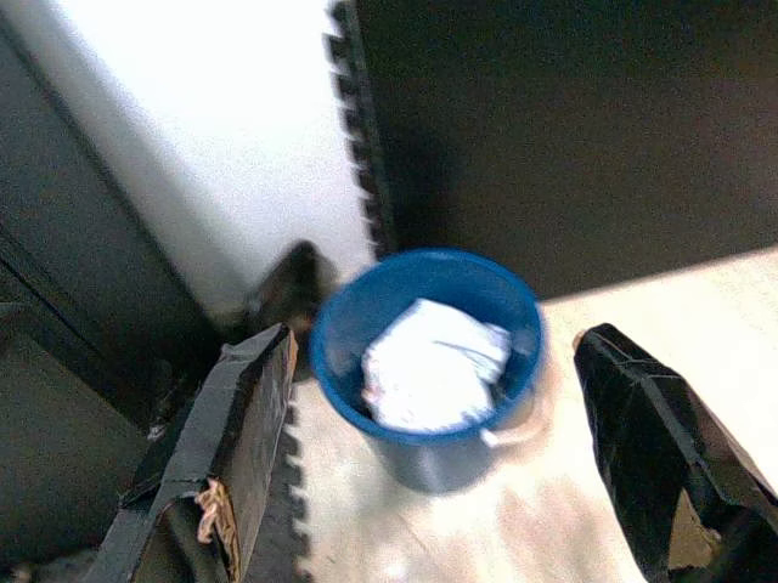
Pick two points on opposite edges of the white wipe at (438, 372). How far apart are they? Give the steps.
True size: about 20.2 cm
Edges: (366, 351), (487, 387)
Size in pixels = sqrt((487 - 366)^2 + (387 - 351)^2) = 126 px
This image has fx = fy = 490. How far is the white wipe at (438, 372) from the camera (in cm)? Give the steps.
Distance from the camera = focal length * true size / size in pixels = 490 * 20.2 / 126 = 78.6 cm
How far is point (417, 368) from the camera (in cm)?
76.2
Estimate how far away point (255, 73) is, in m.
0.703
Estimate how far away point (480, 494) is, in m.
0.797
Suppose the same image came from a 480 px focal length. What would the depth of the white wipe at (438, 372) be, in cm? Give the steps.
Distance from the camera = focal length * true size / size in pixels = 480 * 20.2 / 126 = 77.0 cm
